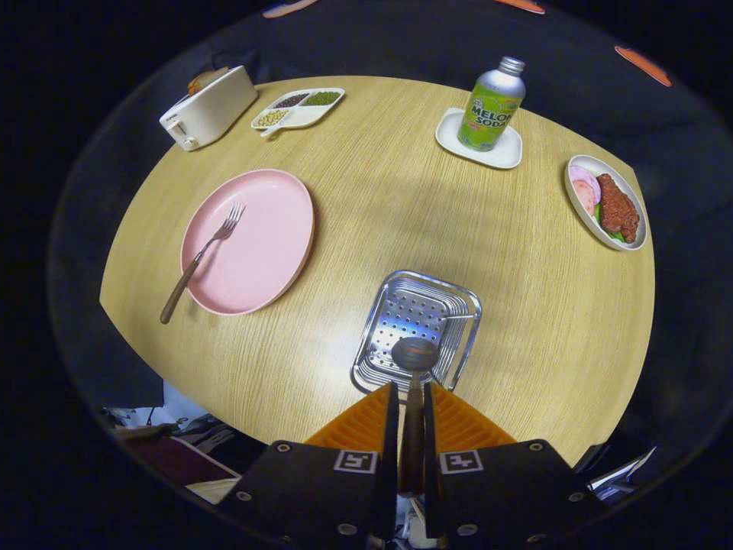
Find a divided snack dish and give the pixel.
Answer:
(298, 107)

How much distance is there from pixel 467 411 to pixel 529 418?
0.743ft

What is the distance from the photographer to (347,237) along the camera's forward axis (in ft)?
0.943

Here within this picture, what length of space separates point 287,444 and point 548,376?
29.8cm

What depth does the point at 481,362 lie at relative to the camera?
0.775ft

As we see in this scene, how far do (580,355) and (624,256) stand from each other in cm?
21.4

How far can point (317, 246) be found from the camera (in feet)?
0.946

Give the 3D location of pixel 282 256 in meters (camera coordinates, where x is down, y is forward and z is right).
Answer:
(-0.025, 0.284, -0.099)

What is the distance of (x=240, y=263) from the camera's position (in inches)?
11.46

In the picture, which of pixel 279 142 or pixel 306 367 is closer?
pixel 306 367

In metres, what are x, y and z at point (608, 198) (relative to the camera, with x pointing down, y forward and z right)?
(-0.150, 0.234, 0.366)

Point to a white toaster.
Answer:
(208,108)

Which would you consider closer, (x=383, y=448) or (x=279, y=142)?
(x=383, y=448)

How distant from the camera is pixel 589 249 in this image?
0.249m

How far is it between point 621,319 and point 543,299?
0.548 ft

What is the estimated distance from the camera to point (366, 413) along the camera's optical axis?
0.336ft

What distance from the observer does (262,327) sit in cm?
27.4

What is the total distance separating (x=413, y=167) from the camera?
0.302 metres

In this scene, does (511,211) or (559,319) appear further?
(511,211)

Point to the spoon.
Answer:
[414,357]

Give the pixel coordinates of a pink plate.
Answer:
(266,252)

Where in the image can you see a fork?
(189, 272)

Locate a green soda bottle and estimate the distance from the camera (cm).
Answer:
[492,105], 19.5 cm
